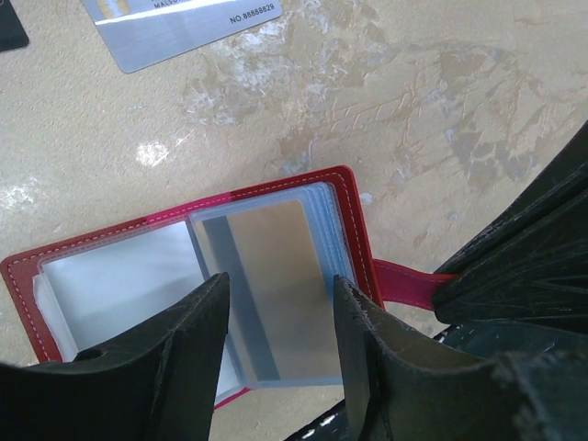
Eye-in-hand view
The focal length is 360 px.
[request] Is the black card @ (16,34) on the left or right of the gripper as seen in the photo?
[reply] Going by the photo, left.
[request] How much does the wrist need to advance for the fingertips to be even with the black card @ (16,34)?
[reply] The black card @ (16,34) is 3 in ahead.
